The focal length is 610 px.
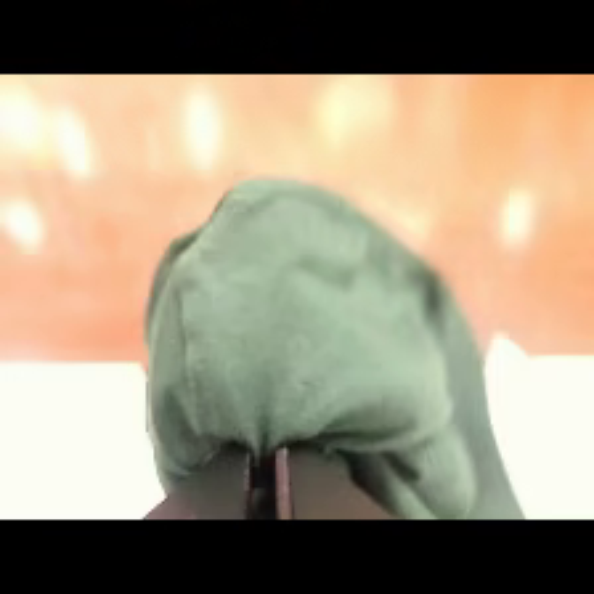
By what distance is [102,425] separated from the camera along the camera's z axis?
0.519 meters

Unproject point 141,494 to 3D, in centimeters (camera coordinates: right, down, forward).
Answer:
(-9.5, 13.5, 49.7)

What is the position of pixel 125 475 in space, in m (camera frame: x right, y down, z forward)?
(-0.109, 0.121, 0.502)

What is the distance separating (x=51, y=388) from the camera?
1.748 ft

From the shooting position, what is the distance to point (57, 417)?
522mm

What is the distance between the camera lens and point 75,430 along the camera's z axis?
517 mm

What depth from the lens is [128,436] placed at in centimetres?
51.6

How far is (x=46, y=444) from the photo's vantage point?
20.14 inches

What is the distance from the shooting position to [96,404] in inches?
20.77

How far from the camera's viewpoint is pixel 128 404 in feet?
1.733

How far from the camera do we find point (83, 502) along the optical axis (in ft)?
1.612
